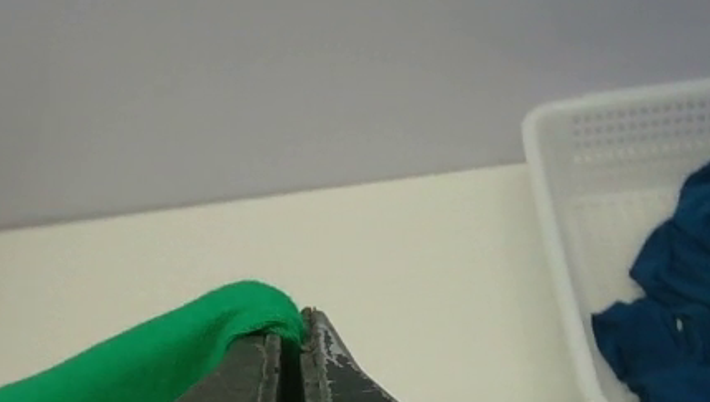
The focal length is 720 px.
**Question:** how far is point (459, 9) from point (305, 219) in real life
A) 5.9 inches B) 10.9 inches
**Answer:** B

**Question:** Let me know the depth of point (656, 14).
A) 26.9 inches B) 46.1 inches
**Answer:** A

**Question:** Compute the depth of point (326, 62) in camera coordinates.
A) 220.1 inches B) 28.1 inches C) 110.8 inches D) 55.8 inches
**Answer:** B

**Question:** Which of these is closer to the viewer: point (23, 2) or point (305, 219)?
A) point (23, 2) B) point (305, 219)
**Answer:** A

